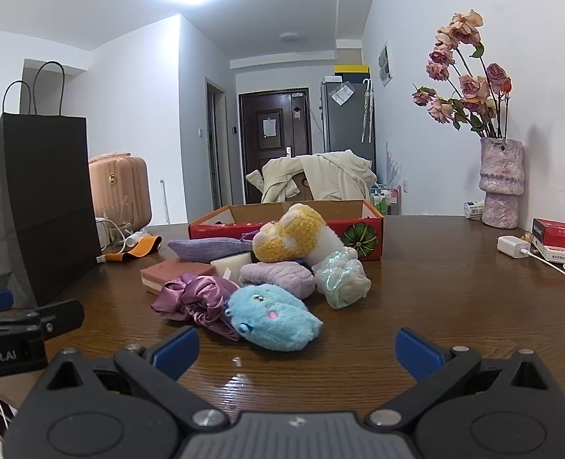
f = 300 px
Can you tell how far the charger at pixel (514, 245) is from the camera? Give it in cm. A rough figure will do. Seen from the camera, the charger at pixel (514, 245) lies at a depth of 41 centimetres.
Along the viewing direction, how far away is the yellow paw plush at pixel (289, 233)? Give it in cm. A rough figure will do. The camera sees the yellow paw plush at pixel (289, 233) at a depth of 36 centimetres.
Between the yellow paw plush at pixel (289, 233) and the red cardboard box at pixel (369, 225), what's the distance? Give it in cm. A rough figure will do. The distance from the yellow paw plush at pixel (289, 233) to the red cardboard box at pixel (369, 225) is 16 centimetres.
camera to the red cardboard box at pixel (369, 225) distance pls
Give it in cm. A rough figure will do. The red cardboard box at pixel (369, 225) has a depth from the camera of 46 centimetres.
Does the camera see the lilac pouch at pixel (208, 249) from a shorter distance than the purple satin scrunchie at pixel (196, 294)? no
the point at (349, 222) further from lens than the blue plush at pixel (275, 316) yes
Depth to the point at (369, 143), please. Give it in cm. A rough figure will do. In this image, the depth of the point at (369, 143) is roughly 303 centimetres.
